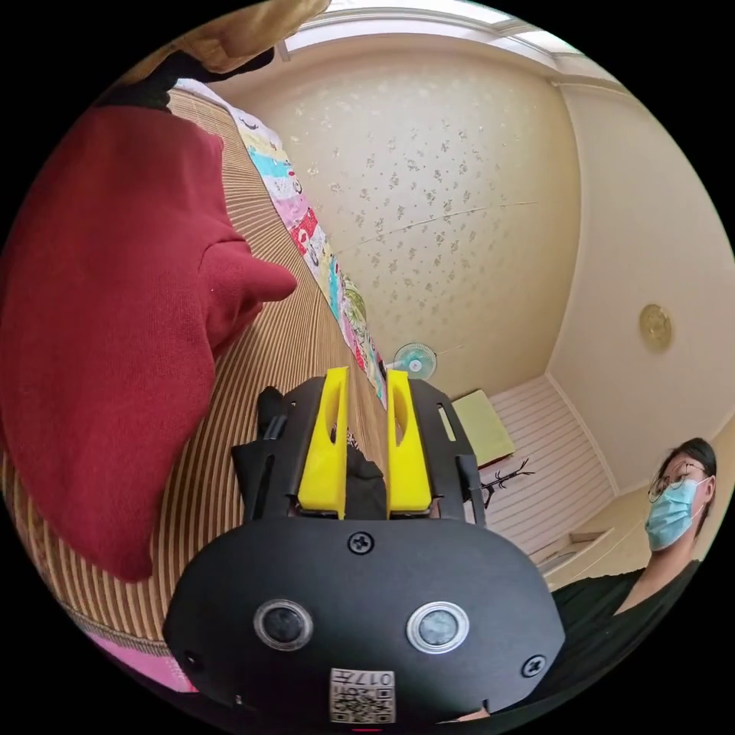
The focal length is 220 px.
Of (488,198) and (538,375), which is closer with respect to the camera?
(488,198)

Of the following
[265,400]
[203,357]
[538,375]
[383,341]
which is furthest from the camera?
[538,375]

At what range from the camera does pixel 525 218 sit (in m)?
1.483

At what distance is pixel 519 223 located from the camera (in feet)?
5.003

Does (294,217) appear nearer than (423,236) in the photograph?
Yes

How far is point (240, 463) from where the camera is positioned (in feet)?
0.700

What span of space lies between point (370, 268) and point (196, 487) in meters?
1.899

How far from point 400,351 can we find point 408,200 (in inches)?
54.79

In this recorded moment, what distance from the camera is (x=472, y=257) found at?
5.862 ft

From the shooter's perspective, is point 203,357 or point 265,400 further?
point 265,400

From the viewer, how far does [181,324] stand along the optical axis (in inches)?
3.41

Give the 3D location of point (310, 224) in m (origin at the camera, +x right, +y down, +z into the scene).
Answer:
(-0.375, -0.946, 1.128)

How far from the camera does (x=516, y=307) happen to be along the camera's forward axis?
2307mm

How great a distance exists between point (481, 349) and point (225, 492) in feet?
10.149

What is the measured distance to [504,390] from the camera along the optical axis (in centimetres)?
361.4

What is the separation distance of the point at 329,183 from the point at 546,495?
14.737 ft

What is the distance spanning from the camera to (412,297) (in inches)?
79.33

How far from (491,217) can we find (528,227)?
1.731ft

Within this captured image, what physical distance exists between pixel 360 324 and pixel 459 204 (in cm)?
137.1

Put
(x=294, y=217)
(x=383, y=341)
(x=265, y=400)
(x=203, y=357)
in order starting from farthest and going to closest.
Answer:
(x=383, y=341) → (x=294, y=217) → (x=265, y=400) → (x=203, y=357)

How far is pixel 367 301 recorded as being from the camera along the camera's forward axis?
1957 mm

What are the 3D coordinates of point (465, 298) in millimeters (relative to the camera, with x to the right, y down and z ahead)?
(1025, -833, 2120)

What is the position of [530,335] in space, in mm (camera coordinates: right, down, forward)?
(2436, -614, 2725)
